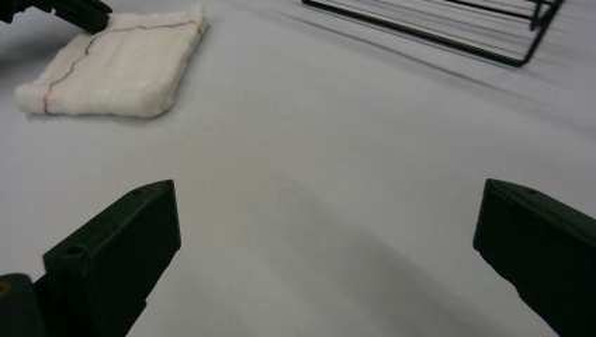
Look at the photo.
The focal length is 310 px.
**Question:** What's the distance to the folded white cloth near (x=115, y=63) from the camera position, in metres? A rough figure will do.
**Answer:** Somewhere near 0.26 metres.

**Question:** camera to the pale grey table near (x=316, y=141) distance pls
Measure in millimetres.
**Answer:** It's about 190 millimetres away.

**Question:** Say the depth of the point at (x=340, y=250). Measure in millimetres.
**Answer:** Depth: 148 millimetres.

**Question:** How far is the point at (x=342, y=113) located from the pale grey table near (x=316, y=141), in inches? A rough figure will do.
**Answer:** They're about 1 inch apart.

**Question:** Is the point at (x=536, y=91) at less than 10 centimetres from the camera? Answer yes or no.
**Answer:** No

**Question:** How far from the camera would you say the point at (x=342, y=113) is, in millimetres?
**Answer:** The depth is 201 millimetres.

